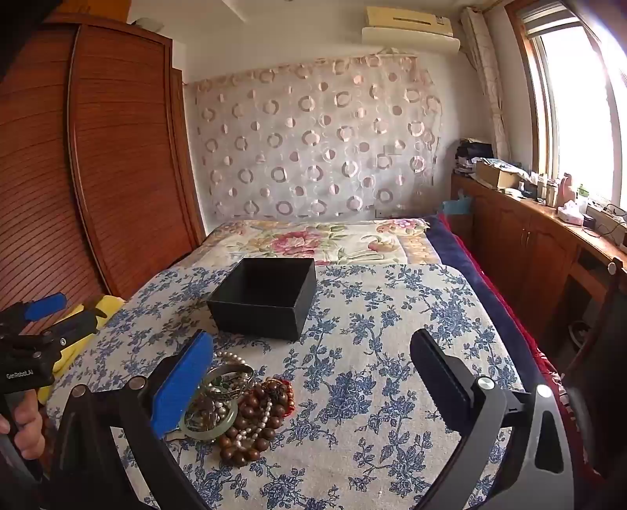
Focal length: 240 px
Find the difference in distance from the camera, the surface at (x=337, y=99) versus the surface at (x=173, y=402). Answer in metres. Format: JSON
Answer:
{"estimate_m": 1.64}
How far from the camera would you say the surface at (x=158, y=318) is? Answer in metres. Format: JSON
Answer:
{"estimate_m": 0.37}
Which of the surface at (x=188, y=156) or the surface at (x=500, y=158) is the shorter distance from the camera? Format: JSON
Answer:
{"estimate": "surface at (x=500, y=158)"}
